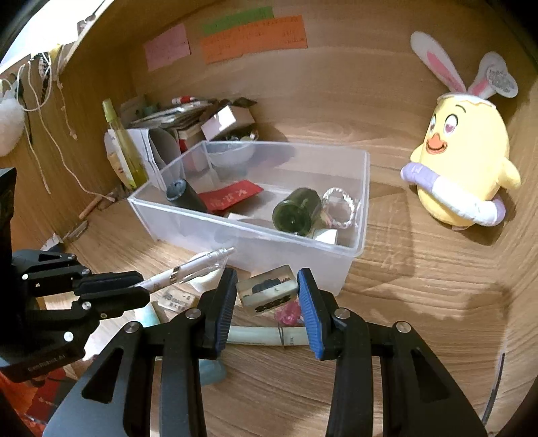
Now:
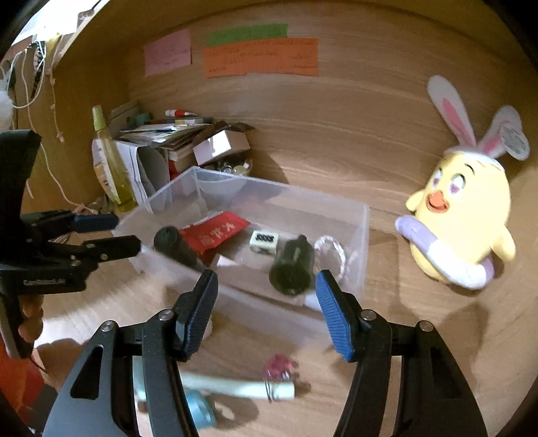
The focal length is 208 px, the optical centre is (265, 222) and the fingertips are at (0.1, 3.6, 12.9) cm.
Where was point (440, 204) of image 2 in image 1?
[438, 145]
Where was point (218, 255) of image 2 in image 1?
[229, 213]
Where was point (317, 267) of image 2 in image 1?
[326, 213]
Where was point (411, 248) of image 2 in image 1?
[418, 196]
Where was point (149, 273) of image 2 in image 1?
[164, 239]
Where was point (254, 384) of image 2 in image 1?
[267, 331]
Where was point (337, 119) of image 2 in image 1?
[331, 84]
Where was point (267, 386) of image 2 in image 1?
[280, 332]
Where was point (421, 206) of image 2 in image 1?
[422, 153]
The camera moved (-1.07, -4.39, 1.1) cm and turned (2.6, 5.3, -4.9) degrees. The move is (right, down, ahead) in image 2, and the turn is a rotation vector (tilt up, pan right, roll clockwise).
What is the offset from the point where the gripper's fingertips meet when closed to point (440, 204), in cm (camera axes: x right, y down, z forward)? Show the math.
Match in image 1: (438, 145)
Lens distortion: too large to triangulate
Estimated depth ≈ 17.5 cm
Right of the camera ≈ 20.1 cm
Down from the camera ≈ -2.1 cm
Offset = (right, down, depth) - fingertips = (20.1, -2.1, 17.5) - (0.1, 3.6, 12.9) = (20.0, -5.7, 4.6) cm
Would the fingertips close on that exact spot? no
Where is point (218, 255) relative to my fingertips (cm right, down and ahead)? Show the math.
Match in image 1: (229, 213)
Lens distortion: small
Without the rotation = (229, 213) rotated by (-2.6, -5.3, 4.9) degrees = (209, 218)
Shift in y = 218 - 255 = -37 px
Pixels from centre = 218 - 222 = -4 px
Depth = (focal length * move down - pixels from centre * move ahead) / shift = (208 * (-4.39) - (-4) * 1.1) / (-37) = (-913.12 - (-4.4)) / (-37) = -908.72 / (-37) = 24.6 cm
Right of the camera ≈ -5.7 cm
Down from the camera ≈ 4.0 cm
Offset = (right, down, depth) - fingertips = (-5.7, 4.0, 24.6) - (0.1, 3.6, 12.9) = (-5.8, 0.4, 11.7) cm
Would the fingertips close on that exact spot? no
